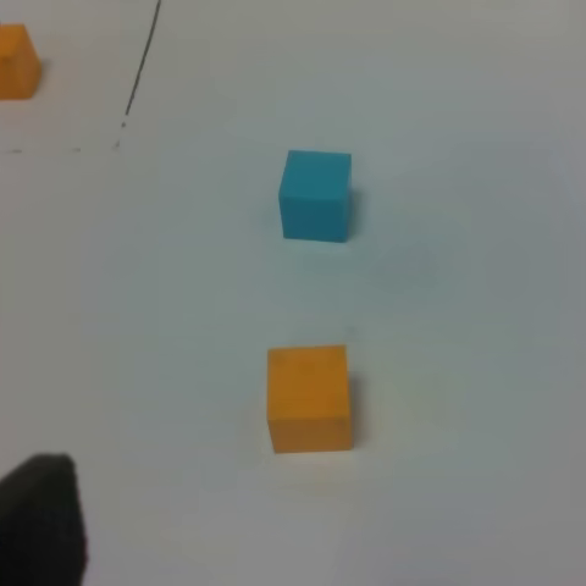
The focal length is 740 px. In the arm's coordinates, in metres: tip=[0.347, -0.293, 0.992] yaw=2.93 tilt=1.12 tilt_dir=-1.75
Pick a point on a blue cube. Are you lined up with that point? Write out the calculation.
Blue cube: at (316, 193)
Where the gripper would land if it went straight down: below the picture
Gap right in the picture ≈ -0.003 m
Gap up in the picture ≈ 0.284 m
Picture right, in the arm's axes = (cos(yaw), sin(yaw)) = (cos(2.93), sin(2.93)) = (-0.978, 0.210)
Picture up, in the arm's axes = (-sin(yaw), cos(yaw)) = (-0.210, -0.978)
Move = gap right × picture right + gap up × picture up = -0.003 × (-0.978, 0.210) + 0.284 × (-0.210, -0.978) = (-0.057, -0.278) m
New position = tip + move = (0.347, -0.293) + (-0.057, -0.278) = (0.290, -0.571) m
Length of the move = √((-0.057)² + (-0.278)²) = 0.284 m
Lined up (within 0.02 m)? 0.284 ≥ 0.02, so no
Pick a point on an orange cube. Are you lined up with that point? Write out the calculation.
Orange cube: at (308, 397)
Where the gripper would land if it went straight down: below the picture
Gap right in the picture ≈ -0.010 m
Gap up in the picture ≈ 0.145 m
Picture right, in the arm's axes = (cos(yaw), sin(yaw)) = (cos(2.93), sin(2.93)) = (-0.978, 0.210)
Picture up, in the arm's axes = (-sin(yaw), cos(yaw)) = (-0.210, -0.978)
Move = gap right × picture right + gap up × picture up = -0.010 × (-0.978, 0.210) + 0.145 × (-0.210, -0.978) = (-0.021, -0.144) m
New position = tip + move = (0.347, -0.293) + (-0.021, -0.144) = (0.326, -0.437) m
Length of the move = √((-0.021)² + (-0.144)²) = 0.146 m
Lined up (within 0.02 m)? 0.146 ≥ 0.02, so no
